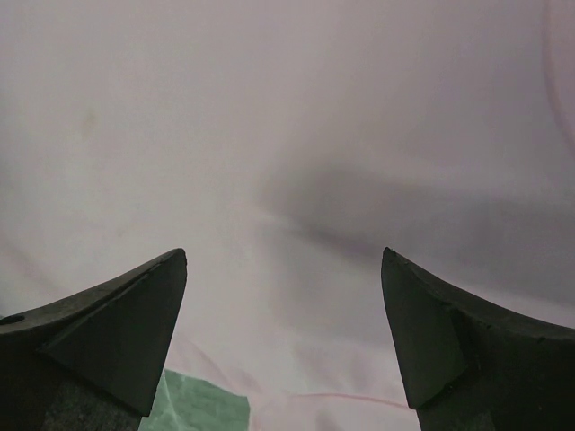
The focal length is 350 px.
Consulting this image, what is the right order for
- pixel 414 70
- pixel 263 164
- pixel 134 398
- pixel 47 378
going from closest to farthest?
pixel 47 378
pixel 134 398
pixel 414 70
pixel 263 164

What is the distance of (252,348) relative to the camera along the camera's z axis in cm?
22.9

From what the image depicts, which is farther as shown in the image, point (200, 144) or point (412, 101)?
point (200, 144)

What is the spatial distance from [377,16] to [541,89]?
2.58 inches

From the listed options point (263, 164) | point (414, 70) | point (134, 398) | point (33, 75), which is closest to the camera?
point (134, 398)

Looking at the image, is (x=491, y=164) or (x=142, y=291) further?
(x=491, y=164)

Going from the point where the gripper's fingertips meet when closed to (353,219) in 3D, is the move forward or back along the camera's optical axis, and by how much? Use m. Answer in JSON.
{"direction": "forward", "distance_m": 0.021}

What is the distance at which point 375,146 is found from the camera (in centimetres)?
15.4

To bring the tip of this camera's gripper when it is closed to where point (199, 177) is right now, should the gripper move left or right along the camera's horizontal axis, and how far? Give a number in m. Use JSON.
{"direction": "left", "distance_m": 0.046}

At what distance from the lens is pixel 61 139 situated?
214 mm

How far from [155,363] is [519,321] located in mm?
107

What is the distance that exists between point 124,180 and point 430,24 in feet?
0.59

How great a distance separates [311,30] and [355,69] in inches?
0.95

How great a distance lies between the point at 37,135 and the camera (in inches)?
8.66

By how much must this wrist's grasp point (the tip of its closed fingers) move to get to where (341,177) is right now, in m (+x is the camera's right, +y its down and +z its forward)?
(0.027, -0.035, 0.015)

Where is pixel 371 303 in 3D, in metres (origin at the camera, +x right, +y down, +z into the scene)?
(0.040, 0.047, 0.185)

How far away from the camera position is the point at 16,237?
0.27m

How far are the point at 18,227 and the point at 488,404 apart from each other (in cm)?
31.6

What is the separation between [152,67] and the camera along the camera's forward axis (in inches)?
6.89

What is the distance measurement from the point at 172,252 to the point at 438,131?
0.12m

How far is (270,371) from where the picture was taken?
23.1 cm

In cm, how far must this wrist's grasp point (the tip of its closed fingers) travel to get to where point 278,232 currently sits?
3.9

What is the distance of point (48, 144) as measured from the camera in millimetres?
220

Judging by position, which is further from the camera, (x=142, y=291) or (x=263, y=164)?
(x=263, y=164)

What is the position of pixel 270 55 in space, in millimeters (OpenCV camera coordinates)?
(-10, -69, 154)

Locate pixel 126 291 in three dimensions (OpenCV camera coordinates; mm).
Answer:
(-47, 22, 98)

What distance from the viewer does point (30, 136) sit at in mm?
222
